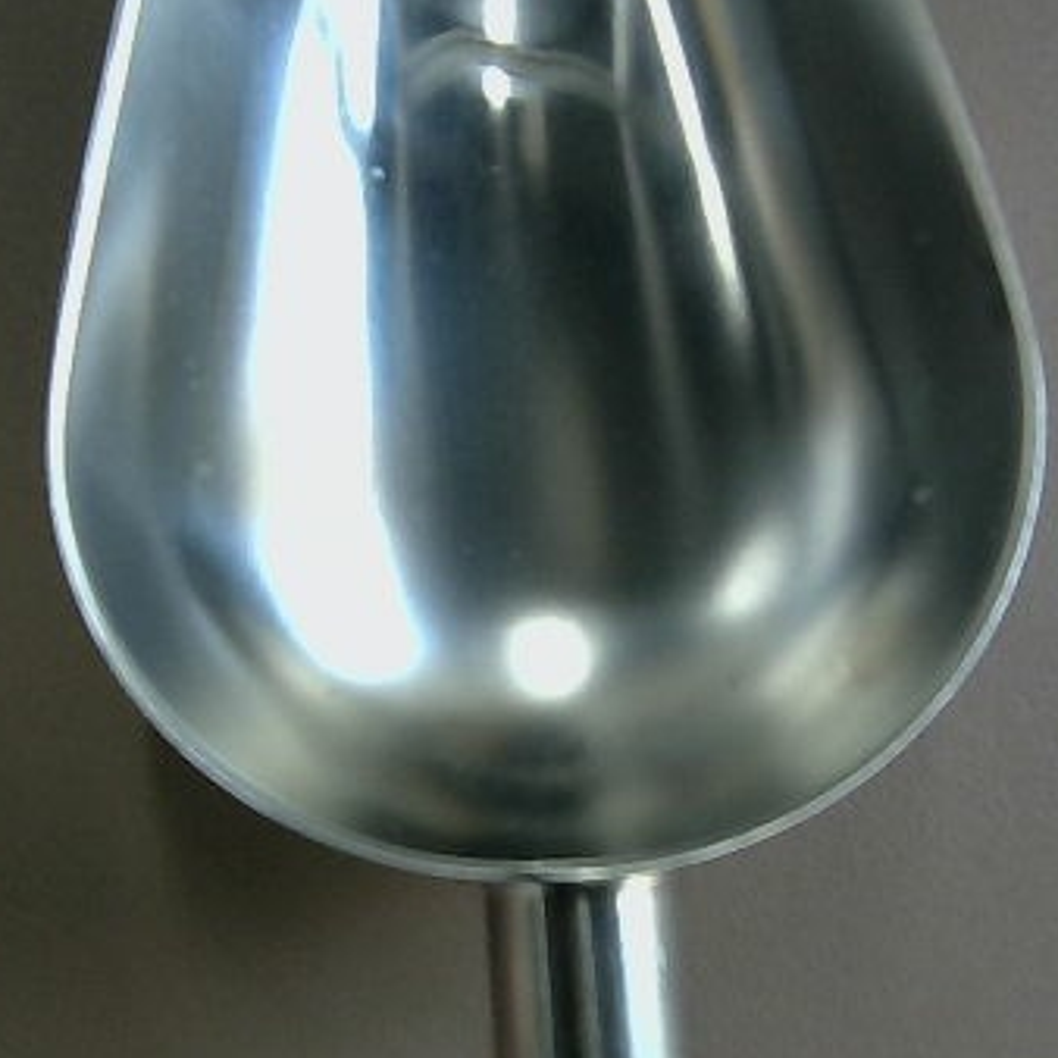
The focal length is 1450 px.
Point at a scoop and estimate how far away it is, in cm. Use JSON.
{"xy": [536, 399], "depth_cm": 15.7}
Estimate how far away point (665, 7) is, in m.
0.17
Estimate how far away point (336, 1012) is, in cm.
18.0
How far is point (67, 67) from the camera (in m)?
0.19
